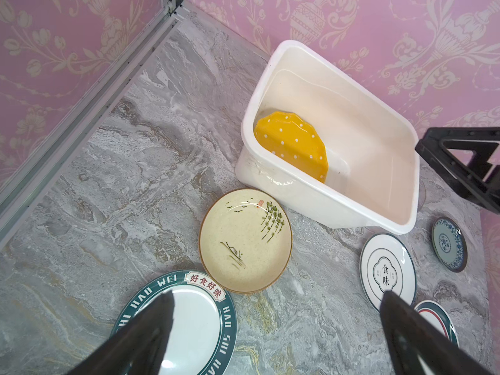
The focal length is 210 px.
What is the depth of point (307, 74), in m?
0.41
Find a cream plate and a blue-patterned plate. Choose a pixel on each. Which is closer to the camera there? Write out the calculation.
Cream plate: at (246, 230), depth ≈ 42.5 cm
Blue-patterned plate: at (447, 237), depth ≈ 66.0 cm
Comparison: 42.5 < 66.0
Closer to the camera: cream plate
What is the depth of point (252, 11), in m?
0.53
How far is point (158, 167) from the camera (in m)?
0.40
